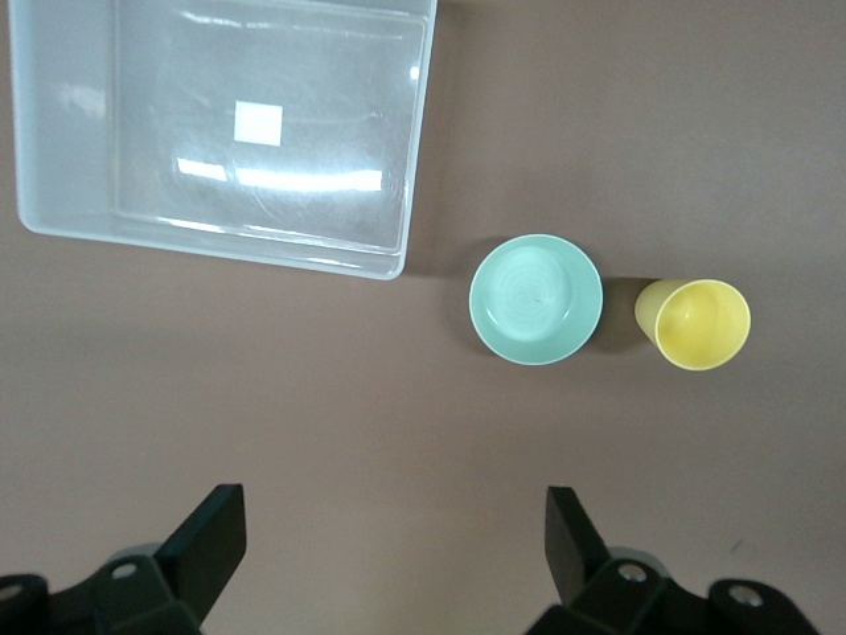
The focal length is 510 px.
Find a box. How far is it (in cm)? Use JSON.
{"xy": [66, 218], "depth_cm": 45.6}
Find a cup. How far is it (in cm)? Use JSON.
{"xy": [699, 324], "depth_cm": 46.9}
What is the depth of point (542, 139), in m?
0.48
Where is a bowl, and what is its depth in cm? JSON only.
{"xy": [536, 298], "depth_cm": 50.7}
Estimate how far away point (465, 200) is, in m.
0.49
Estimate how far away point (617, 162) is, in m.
0.48
